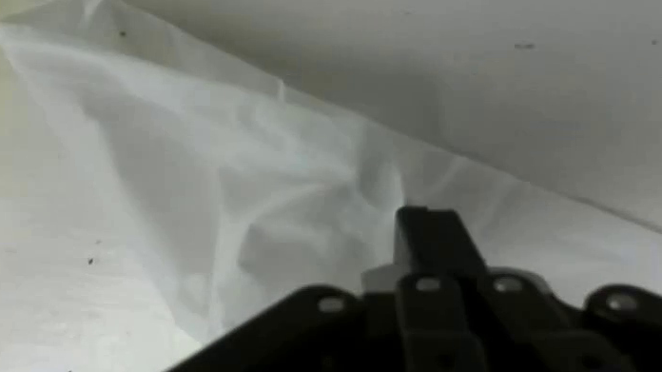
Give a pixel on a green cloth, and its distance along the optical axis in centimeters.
I can't see the green cloth here.
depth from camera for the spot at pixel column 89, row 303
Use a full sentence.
The z-distance from the camera to the spot at pixel column 89, row 303 is 20.2 cm.
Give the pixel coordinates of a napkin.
column 255, row 150
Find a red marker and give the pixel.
I can't see the red marker here.
